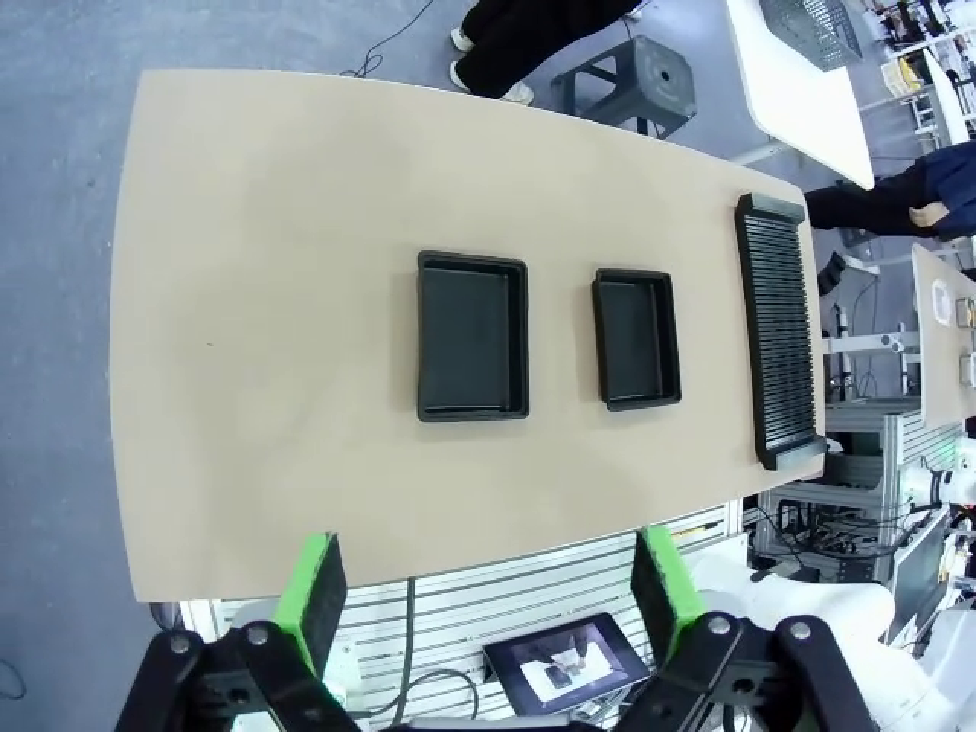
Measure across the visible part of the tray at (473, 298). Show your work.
Physical size ≈ 12.9 cm
Edge pixels: (420, 337), (526, 337)
Size in the image = 526 − 420 = 106 px
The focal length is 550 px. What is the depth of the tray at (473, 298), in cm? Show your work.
Depth = focal length × physical size ÷ size in the image = 550 × 12.9 ÷ 106 = 66.9 cm
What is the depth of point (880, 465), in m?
1.85
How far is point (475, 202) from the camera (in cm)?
65.7
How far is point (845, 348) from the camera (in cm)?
173.9
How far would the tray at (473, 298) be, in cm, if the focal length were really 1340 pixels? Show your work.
Depth = focal length × physical size ÷ size in the image = 1340 × 12.9 ÷ 106 = 163.1 cm
